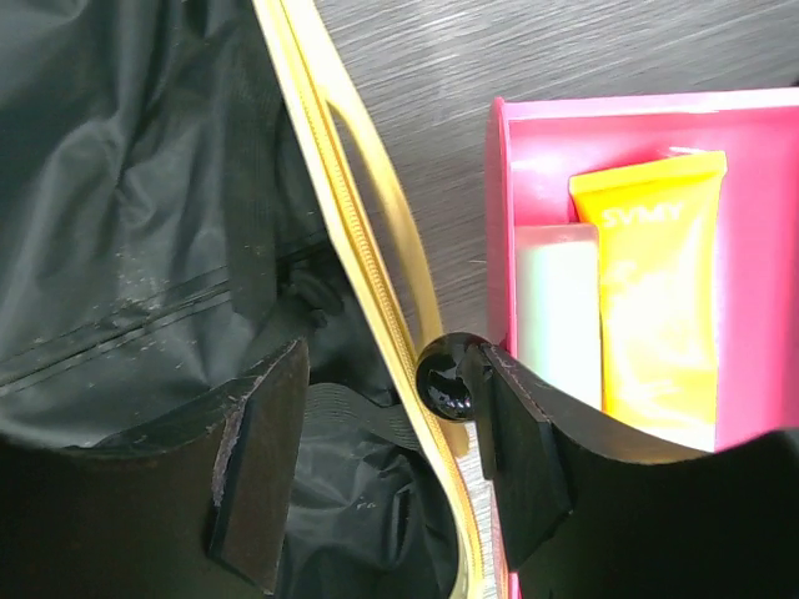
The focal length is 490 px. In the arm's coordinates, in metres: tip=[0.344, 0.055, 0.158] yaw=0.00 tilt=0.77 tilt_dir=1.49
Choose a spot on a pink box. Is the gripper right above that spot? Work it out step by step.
Pink box: at (624, 139)
Spot straight below the gripper: (388, 342)
Error right in the image ≈ 0.076 m
Error up in the image ≈ 0.069 m
Image right, in the arm's axes = (cos(yaw), sin(yaw)) = (cos(0.00), sin(0.00)) = (1.000, 0.000)
Image up, in the arm's axes = (-sin(yaw), cos(yaw)) = (0.000, 1.000)
Move = error right × image right + error up × image up = 0.076 × (1.000, 0.000) + 0.069 × (0.000, 1.000) = (0.076, 0.069) m
Goal = tip + move = (0.344, 0.055) + (0.076, 0.069) = (0.420, 0.124) m
Length of the move = √(0.076² + 0.069²) = 0.103 m
Lined up (within 0.02 m)? 0.103 ≥ 0.02, so no
